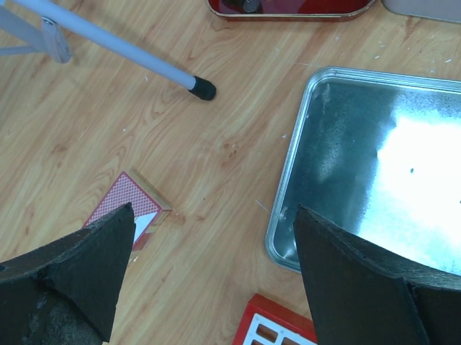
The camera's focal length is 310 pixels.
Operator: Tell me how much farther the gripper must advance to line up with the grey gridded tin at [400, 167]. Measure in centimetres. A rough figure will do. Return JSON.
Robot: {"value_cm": 9}
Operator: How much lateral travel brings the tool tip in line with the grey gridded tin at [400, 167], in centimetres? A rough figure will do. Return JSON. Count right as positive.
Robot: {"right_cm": 16}
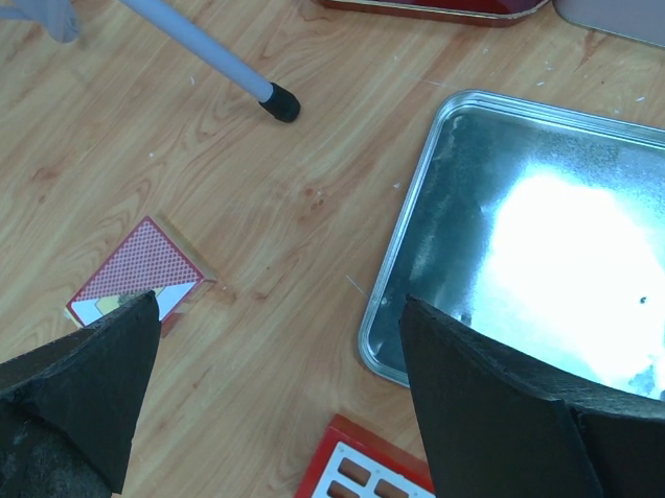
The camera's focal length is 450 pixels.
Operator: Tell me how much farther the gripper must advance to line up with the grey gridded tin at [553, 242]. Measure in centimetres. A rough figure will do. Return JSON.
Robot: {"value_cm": 9}
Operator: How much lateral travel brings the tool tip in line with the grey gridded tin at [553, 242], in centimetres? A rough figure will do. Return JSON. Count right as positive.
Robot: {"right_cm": 16}
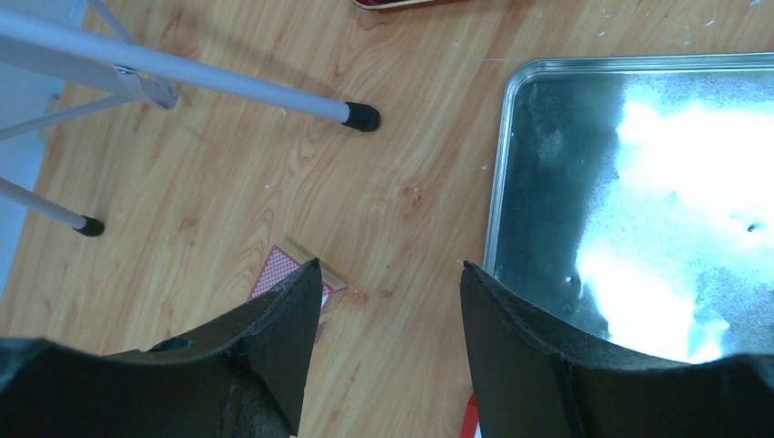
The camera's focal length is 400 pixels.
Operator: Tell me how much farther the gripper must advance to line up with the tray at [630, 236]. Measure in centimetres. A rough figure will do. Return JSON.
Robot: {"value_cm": 6}
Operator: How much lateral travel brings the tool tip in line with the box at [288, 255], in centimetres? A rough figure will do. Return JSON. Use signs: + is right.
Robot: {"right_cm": -8}
